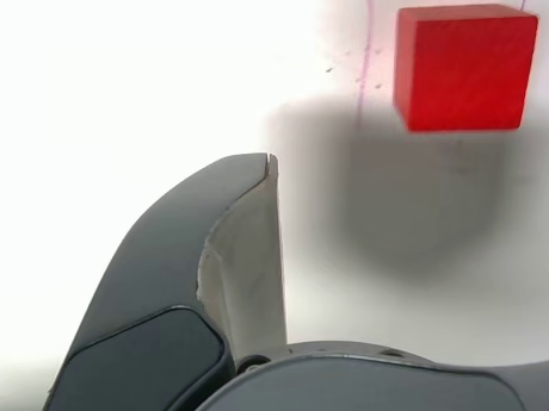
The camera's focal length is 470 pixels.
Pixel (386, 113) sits 8.3 in from the camera.
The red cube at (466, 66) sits 6.3 in from the camera.
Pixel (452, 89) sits 6.4 in from the camera.
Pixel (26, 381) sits 12.7 in from the camera.
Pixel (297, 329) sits 10.9 in from the camera.
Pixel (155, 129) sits 8.8 in from the camera.
